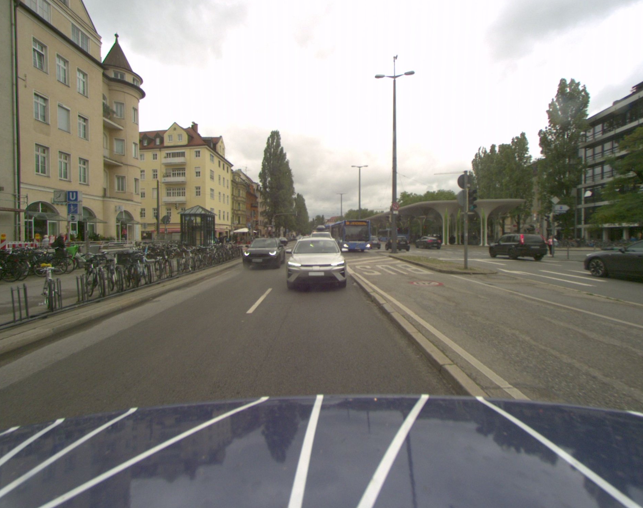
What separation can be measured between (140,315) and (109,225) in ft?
90.6

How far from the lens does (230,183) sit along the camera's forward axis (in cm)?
6899

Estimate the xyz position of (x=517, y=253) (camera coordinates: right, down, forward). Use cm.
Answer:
(1224, -6, 1953)

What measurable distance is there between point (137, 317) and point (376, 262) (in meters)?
12.3

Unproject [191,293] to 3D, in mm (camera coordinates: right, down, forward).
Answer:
(-4005, 1185, 9575)

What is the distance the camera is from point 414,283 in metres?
9.73

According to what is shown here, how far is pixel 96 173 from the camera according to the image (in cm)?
2780

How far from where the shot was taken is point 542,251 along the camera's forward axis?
1810 cm

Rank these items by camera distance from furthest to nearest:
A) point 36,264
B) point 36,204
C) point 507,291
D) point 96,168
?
point 96,168 > point 36,204 > point 36,264 > point 507,291

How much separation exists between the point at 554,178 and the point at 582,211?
7102 millimetres

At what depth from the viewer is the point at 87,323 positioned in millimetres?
6019

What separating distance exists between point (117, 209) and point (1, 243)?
35.0 ft

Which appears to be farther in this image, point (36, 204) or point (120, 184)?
point (120, 184)

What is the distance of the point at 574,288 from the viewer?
9179 millimetres

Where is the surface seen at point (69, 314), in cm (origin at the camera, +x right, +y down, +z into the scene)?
(-554, 131, 687)

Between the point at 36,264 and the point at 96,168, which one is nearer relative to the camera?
the point at 36,264

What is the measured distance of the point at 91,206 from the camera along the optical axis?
89.6 ft

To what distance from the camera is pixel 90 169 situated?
27003 mm

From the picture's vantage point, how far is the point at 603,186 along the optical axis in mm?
24288

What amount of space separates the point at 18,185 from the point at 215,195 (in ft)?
129

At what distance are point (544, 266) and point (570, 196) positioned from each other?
47.3 m

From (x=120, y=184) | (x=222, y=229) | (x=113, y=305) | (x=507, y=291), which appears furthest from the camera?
(x=222, y=229)

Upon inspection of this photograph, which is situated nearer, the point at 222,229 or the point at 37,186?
the point at 37,186
